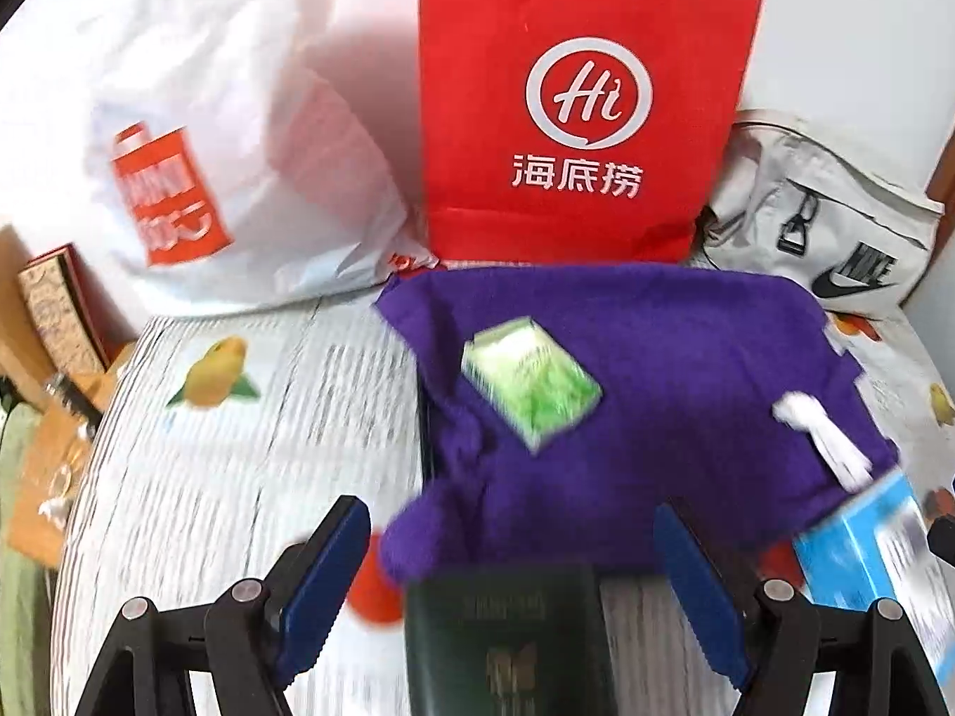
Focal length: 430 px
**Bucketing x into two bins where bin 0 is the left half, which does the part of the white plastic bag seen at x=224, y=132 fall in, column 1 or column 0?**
Column 0

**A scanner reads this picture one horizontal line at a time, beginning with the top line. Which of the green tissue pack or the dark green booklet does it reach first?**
The green tissue pack

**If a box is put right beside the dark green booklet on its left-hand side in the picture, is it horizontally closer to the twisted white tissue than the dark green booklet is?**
No

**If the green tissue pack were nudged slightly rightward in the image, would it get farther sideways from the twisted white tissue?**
No

